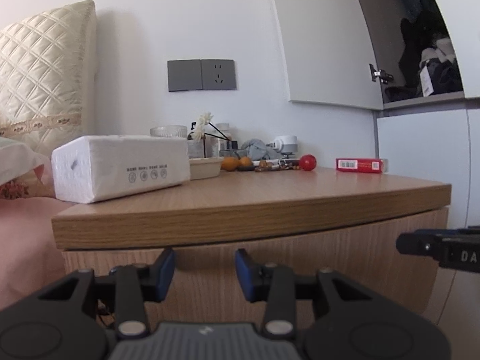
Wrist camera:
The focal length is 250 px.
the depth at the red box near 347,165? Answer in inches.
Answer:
I'd estimate 14.3 inches.
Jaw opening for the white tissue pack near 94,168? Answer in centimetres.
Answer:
I'd say 5.5 centimetres.
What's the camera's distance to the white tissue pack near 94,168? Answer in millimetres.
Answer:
Around 193 millimetres.
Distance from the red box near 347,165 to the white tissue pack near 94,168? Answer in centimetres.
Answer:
It comes to 36.8 centimetres.
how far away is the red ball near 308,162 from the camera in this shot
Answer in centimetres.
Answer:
41.1 centimetres or so.
